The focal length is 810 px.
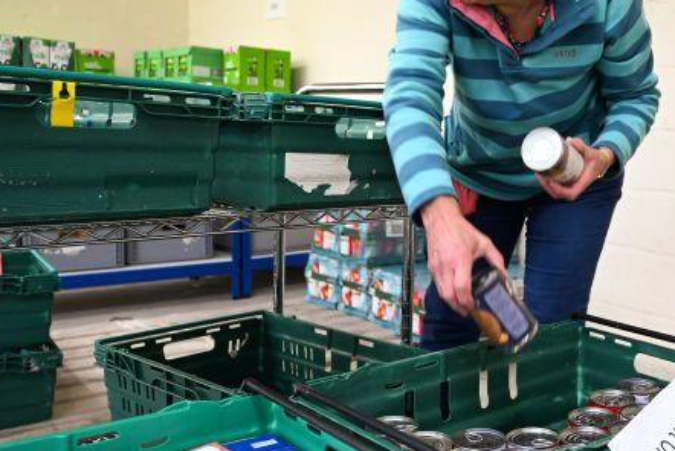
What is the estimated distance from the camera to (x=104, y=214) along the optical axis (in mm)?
1664

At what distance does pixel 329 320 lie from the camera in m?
4.08

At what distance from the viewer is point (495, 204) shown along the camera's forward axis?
1.65 meters

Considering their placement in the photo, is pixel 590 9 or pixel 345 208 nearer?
pixel 590 9

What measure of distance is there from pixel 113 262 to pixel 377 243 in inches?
51.5

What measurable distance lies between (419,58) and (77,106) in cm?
62

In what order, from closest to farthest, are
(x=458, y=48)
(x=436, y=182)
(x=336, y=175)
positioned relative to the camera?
(x=436, y=182) → (x=458, y=48) → (x=336, y=175)

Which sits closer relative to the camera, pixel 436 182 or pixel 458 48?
pixel 436 182

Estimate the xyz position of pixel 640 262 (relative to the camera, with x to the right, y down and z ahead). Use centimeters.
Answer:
(114, 13, 293)

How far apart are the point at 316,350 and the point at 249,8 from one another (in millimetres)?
3996

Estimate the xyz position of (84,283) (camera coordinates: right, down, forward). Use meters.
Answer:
(-1.18, 0.29, 4.24)

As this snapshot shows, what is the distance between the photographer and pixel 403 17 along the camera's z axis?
145cm

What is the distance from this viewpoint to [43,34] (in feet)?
18.9

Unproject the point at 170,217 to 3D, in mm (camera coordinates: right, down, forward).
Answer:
(-329, -11, 1775)

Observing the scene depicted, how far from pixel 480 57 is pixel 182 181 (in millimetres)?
673

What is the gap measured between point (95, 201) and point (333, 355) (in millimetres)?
598

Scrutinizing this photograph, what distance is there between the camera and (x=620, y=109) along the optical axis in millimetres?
1516

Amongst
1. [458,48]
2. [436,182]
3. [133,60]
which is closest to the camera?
[436,182]

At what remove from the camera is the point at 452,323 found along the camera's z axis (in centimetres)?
168

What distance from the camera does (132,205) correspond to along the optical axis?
5.57 ft

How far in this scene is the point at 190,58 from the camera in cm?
458

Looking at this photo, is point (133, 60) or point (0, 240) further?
point (133, 60)

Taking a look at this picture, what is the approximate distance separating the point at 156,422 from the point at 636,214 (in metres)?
2.37
